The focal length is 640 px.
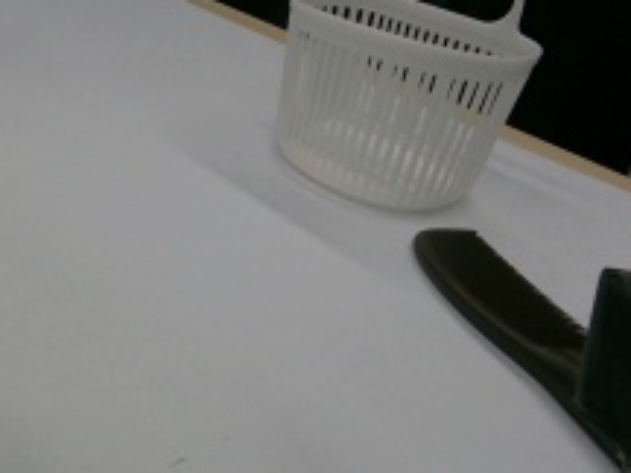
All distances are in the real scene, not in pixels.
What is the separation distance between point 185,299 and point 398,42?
0.529 feet

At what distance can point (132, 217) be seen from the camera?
311 millimetres

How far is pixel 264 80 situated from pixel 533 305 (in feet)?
0.974

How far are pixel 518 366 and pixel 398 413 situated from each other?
6.8 centimetres

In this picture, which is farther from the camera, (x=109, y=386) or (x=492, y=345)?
(x=492, y=345)

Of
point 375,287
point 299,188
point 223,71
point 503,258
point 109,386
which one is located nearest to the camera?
point 109,386

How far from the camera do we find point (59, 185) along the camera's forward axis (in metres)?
0.320

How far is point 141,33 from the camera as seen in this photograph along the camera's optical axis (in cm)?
55.4

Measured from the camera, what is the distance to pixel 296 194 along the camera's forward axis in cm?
36.6

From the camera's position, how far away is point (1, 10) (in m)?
0.537

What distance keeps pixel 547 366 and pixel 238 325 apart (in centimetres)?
12.6

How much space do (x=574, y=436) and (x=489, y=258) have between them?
10.5 centimetres

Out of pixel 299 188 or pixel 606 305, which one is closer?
pixel 606 305

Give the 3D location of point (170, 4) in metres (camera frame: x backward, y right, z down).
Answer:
(-0.646, -0.150, -0.241)

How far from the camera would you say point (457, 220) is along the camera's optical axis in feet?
1.246

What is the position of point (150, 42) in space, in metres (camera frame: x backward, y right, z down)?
(-0.539, -0.144, -0.169)

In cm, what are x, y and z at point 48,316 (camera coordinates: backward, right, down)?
(-23.8, -10.6, 3.2)

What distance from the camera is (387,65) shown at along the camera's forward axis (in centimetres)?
32.5

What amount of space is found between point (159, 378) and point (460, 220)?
216 mm

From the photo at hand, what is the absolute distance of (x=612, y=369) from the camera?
84 mm

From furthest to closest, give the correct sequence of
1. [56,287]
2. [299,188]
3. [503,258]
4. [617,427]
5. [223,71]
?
[223,71], [299,188], [503,258], [56,287], [617,427]

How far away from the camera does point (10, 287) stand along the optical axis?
0.247 metres

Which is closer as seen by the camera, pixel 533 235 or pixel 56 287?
pixel 56 287
